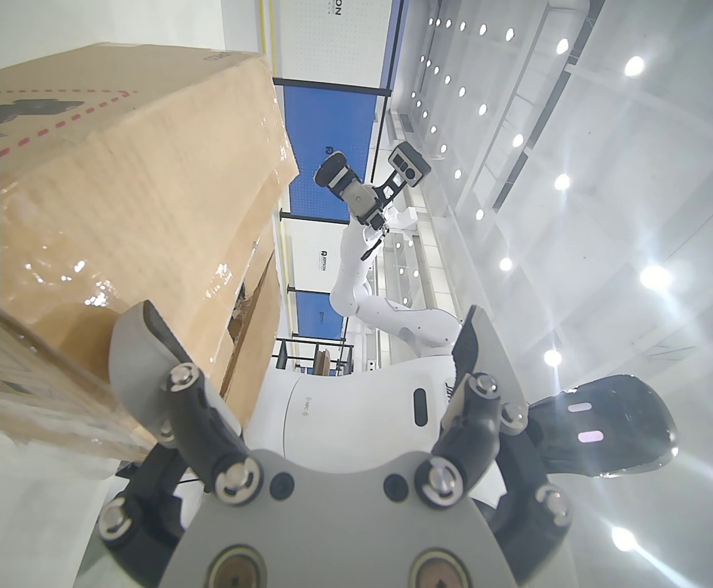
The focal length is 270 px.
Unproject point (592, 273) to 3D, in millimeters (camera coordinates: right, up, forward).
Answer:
(3284, 331, 3310)

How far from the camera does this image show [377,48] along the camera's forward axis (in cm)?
212.9

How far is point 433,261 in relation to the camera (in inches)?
243.99

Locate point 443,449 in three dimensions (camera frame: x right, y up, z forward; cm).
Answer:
(2.6, -3.8, 6.6)

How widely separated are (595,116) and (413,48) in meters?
4.337

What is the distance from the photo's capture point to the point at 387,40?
2095 millimetres

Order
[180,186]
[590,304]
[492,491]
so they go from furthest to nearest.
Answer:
[590,304]
[492,491]
[180,186]

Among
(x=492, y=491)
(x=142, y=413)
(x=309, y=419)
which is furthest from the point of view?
(x=309, y=419)

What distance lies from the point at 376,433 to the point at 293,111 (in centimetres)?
303.4

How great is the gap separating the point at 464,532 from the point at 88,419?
14.1 cm

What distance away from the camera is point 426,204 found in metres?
6.674

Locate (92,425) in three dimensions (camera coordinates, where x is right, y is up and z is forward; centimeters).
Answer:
(-10.8, -5.5, 10.9)

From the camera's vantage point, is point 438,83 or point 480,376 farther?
point 438,83

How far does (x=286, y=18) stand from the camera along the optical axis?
2045mm

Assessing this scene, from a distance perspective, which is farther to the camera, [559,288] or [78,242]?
[559,288]

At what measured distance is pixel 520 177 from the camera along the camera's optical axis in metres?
4.352

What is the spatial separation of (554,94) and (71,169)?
18.562ft

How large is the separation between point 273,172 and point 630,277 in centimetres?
434.2

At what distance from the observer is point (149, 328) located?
0.085 metres

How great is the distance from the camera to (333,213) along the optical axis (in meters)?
3.428

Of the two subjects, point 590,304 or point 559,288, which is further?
point 559,288

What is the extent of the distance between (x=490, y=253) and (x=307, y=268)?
3572 mm

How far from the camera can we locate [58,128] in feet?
0.278
